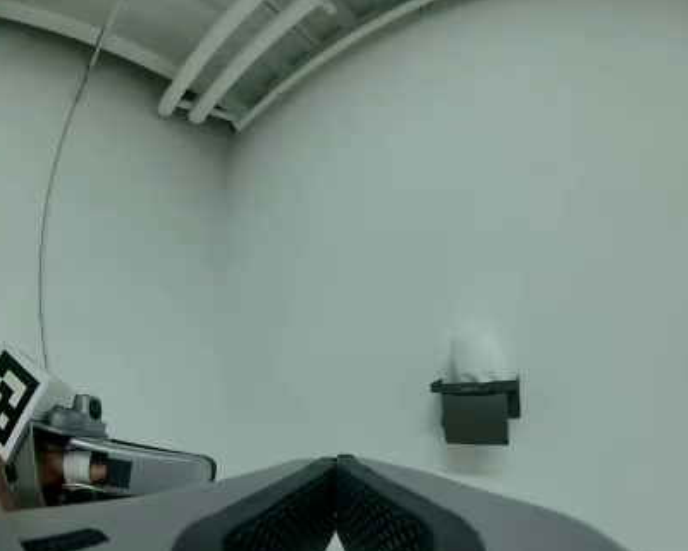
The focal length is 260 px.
I need the actual distance from the surface at <430, 179> to the surface at <465, 376>, not the on-screen one.
That's roughly 52.2 cm.
Where along the depth axis is the surface at <291, 505>, counting from the camera?
Roughly 5.9 cm.
What distance separates the surface at <465, 376> from the camera?
44.9 cm or so.
Looking at this photo, what's the depth of the surface at <176, 212>?
114.2 cm or so.
Tell me the distance from the viewpoint to the surface at <430, 179>.
Its depth is about 70.3 cm.
